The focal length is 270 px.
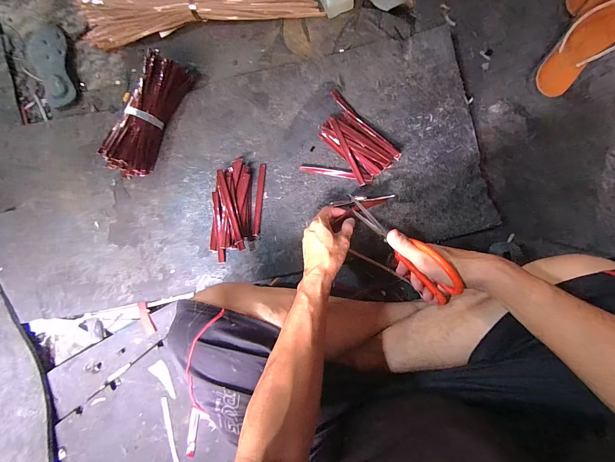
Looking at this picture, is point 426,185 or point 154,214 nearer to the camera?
point 426,185

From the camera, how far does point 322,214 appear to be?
0.46 m

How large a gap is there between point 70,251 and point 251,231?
37.9cm

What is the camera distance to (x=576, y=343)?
10.52 inches

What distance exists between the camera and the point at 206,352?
0.34m

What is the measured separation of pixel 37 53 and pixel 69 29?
96mm

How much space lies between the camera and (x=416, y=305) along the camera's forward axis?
1.573ft

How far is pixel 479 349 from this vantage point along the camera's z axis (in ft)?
1.25

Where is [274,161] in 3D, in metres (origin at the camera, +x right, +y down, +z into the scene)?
(-0.067, -0.143, 0.559)

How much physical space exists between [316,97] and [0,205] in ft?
2.30

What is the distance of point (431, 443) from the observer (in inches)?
10.56

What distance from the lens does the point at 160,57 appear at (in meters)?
0.54

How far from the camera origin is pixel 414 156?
527 millimetres

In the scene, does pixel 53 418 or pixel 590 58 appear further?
pixel 53 418

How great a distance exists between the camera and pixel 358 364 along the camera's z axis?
0.44 meters

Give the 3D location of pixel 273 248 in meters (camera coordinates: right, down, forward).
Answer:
(-0.067, 0.036, 0.544)

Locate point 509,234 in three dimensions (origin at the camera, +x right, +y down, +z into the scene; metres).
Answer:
(0.390, 0.006, 0.525)

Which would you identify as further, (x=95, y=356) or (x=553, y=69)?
(x=95, y=356)

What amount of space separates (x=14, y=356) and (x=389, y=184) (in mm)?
866

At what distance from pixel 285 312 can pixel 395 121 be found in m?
0.41

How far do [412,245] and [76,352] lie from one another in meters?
0.71
